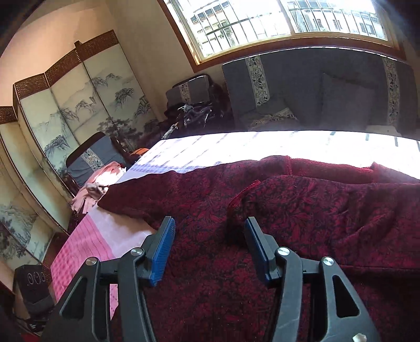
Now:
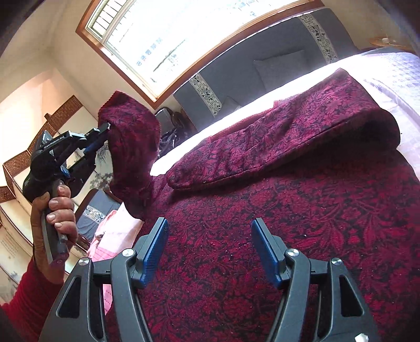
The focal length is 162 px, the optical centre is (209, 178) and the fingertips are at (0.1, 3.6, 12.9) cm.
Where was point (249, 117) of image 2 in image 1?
[346, 167]
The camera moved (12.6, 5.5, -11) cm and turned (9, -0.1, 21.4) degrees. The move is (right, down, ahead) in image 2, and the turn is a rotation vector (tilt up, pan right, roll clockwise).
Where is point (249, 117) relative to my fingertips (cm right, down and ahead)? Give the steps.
Same point in image 1: (346, 167)
Lens distortion: too large to triangulate
Depth ≈ 30.5 cm
Right of the camera ≈ 8.1 cm
Down from the camera ≈ -12.3 cm
From the fingertips = (right, down, depth) − fingertips = (8.1, -12.3, 30.5) − (0.1, 3.6, 12.9) = (8.0, -15.9, 17.6) cm
Between the fingers? no
